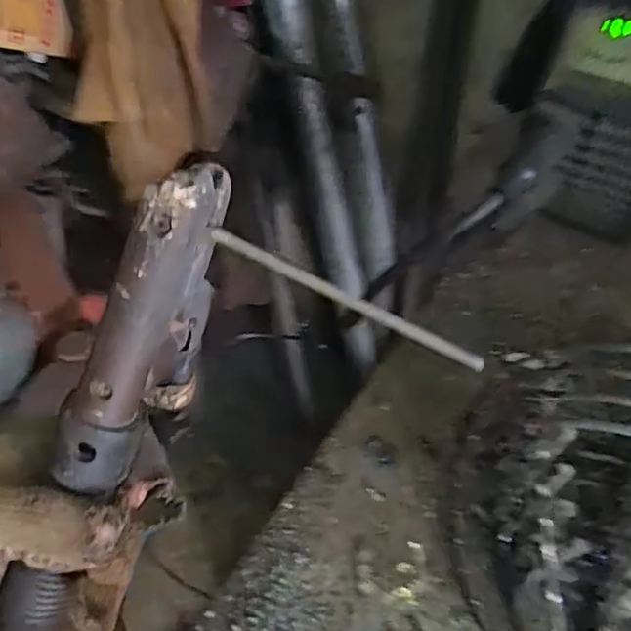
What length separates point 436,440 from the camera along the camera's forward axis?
445 millimetres

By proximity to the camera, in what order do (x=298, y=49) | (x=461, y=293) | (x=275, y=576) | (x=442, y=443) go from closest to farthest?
(x=275, y=576), (x=442, y=443), (x=461, y=293), (x=298, y=49)

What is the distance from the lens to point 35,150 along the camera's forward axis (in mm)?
911

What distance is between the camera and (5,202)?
3.508ft

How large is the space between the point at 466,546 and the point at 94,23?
2.313 ft

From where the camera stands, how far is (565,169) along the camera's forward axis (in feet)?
1.796

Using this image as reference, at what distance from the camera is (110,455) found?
25.1 centimetres

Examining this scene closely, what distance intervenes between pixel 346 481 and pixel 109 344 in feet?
0.763

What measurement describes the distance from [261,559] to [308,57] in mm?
928

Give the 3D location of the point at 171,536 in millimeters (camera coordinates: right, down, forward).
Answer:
(-311, 478, 1316)

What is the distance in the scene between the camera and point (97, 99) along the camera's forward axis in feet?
2.702

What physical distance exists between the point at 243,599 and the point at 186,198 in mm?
255

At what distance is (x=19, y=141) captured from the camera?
87.0 centimetres

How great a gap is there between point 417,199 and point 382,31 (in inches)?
12.53

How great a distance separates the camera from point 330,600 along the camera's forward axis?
364 millimetres

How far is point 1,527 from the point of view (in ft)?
0.770

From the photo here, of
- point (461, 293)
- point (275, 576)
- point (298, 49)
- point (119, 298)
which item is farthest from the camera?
point (298, 49)

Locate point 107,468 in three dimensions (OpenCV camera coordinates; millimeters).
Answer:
(-86, 64, 253)

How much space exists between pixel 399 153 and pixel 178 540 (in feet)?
3.062

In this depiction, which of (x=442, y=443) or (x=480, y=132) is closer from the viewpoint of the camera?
(x=442, y=443)

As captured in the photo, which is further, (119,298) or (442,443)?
(442,443)

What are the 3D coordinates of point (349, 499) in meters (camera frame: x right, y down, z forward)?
(0.023, 0.123, 0.408)

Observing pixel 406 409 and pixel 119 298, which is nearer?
pixel 119 298
